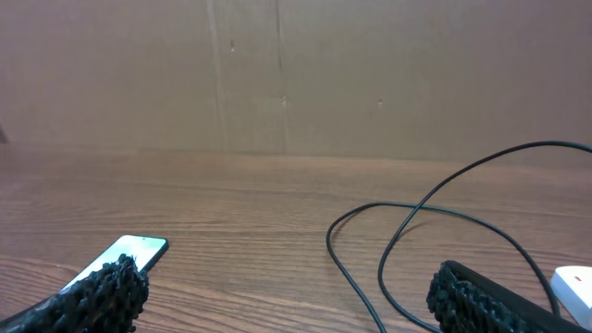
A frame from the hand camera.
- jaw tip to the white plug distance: 13.3 inches
